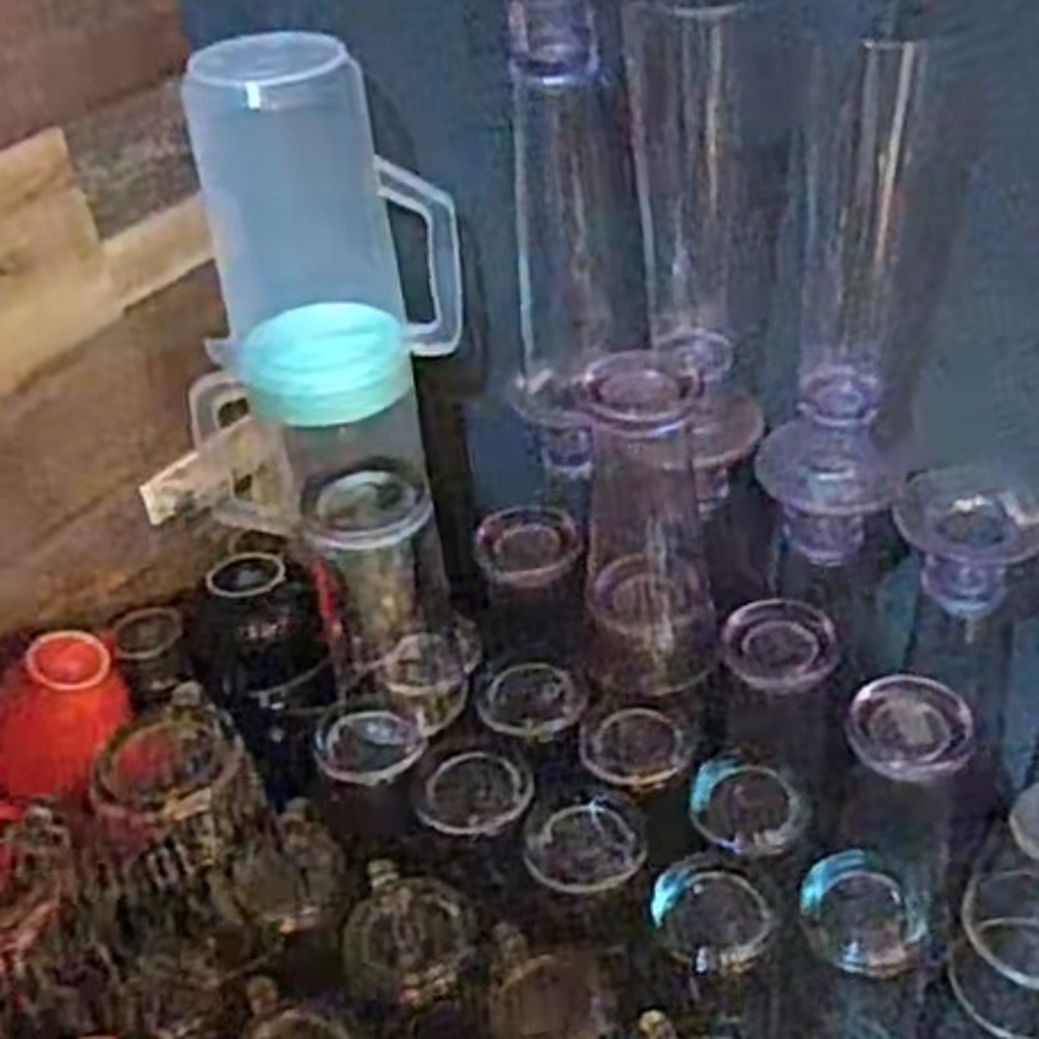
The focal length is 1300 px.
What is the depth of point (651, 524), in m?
0.652
